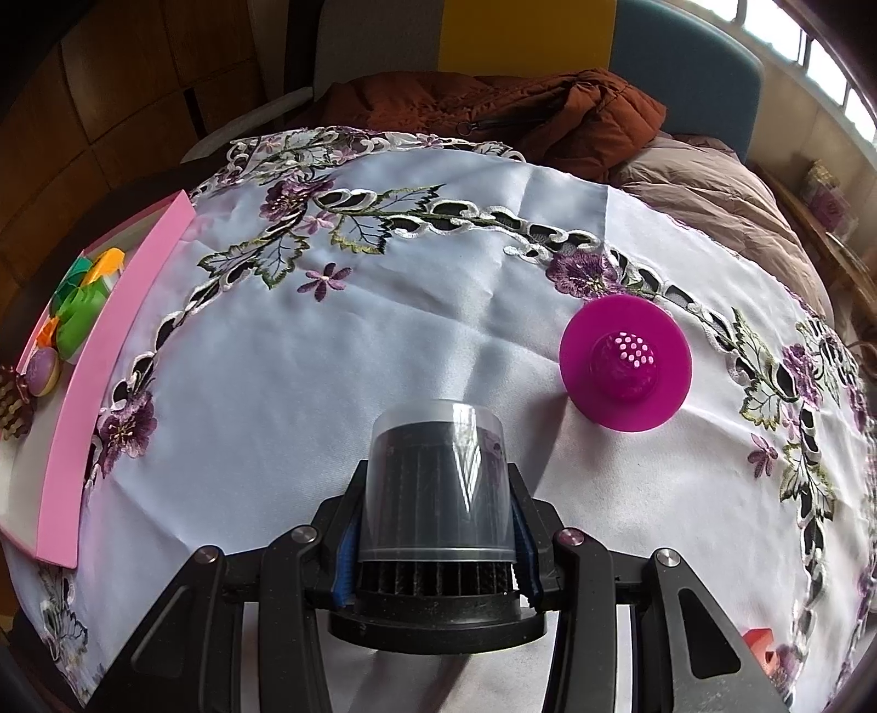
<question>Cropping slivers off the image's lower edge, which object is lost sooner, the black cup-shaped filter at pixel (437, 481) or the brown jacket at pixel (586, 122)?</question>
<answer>the black cup-shaped filter</answer>
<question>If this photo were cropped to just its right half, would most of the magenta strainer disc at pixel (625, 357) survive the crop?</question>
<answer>yes</answer>
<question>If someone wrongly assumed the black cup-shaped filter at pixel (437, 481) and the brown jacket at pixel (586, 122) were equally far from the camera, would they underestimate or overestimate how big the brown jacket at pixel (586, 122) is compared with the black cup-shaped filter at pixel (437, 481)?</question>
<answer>underestimate</answer>
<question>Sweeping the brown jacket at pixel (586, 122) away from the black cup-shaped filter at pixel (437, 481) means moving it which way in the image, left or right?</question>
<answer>right</answer>
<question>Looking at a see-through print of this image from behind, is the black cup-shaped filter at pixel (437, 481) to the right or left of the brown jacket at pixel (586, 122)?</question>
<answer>right</answer>
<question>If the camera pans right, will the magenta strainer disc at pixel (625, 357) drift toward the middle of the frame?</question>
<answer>yes</answer>
